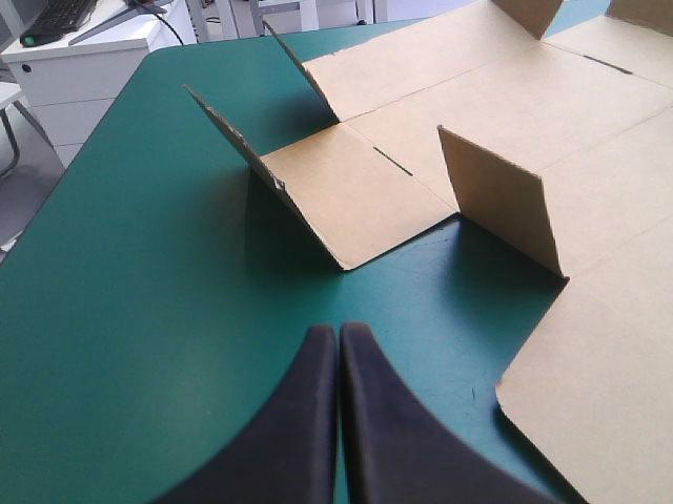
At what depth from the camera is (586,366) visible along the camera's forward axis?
0.294m

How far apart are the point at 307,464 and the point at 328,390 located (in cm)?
2.3

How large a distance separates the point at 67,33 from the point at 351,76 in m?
1.133

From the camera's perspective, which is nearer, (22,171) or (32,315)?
(32,315)

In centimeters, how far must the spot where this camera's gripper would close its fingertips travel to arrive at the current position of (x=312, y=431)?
4.5

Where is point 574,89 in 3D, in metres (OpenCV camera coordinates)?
(0.239, -0.135, 0.519)

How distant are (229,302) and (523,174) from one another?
0.684 ft

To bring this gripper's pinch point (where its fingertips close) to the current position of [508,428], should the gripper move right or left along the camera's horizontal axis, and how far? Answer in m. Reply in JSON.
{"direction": "right", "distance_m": 0.090}

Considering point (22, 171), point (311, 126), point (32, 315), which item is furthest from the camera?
point (22, 171)

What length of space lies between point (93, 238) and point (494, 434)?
1.115 feet

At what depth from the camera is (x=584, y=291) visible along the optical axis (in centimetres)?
33.4

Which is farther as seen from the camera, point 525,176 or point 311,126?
point 311,126

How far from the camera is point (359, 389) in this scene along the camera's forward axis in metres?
0.087

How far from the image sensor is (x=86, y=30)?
4.593 feet

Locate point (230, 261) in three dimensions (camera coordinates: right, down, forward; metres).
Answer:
(-0.077, 0.027, 0.393)

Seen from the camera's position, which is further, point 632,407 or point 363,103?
point 363,103

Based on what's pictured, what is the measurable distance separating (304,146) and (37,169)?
85.56 inches

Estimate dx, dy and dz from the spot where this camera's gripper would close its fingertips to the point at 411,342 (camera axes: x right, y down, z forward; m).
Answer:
(0.047, 0.040, 0.199)

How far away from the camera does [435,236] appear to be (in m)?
0.387

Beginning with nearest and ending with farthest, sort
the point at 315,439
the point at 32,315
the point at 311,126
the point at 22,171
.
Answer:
the point at 315,439 → the point at 32,315 → the point at 311,126 → the point at 22,171

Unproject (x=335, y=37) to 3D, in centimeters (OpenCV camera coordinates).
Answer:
(0.5, -25.5, 70.2)

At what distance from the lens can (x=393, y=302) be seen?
13.54 inches

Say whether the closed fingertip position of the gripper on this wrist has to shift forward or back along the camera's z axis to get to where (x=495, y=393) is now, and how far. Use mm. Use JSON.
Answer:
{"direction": "forward", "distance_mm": 168}

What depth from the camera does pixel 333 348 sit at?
0.103m

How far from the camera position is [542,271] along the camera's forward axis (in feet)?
1.147

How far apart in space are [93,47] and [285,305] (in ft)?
4.165

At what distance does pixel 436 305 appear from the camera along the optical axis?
339 mm
